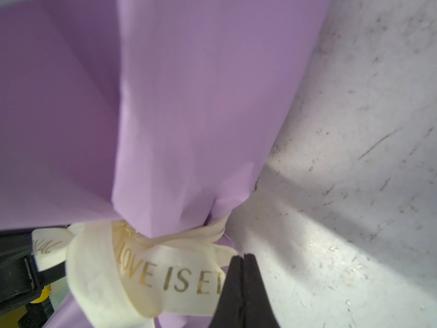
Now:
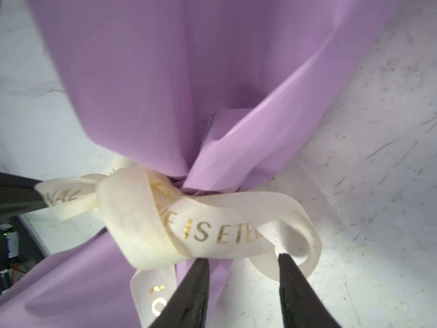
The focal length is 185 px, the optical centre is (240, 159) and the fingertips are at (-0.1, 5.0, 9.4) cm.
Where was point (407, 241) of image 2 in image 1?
[427, 266]
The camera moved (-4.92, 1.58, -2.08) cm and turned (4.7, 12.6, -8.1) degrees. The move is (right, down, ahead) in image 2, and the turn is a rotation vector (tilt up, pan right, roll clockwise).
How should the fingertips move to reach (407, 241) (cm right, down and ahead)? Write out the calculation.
Same point in image 1: (427, 266)
Lens distortion: small
Corrected for the turn = (427, 266) rotated by (-4.7, -12.6, 8.1) degrees = (351, 288)
Disparity in x = 351 − 407 = -56 px
Pixels from centre = 351 − 240 = 111 px
Depth = (focal length × move right − pixels from centre × move ahead) / disparity = (185 × (-4.92) − 111 × (-2.08)) / (-56) = (-910.2 − (-230.88)) / (-56) = -679.32 / (-56) = 12.1 cm
Right of the camera ≈ 11.0 cm
Down from the camera ≈ 5.0 cm
From the fingertips = (right, down, depth) − fingertips = (11.0, 5.0, 12.1) − (-0.1, 5.0, 9.4) = (11.1, 0.0, 2.7) cm
Between the fingers? no
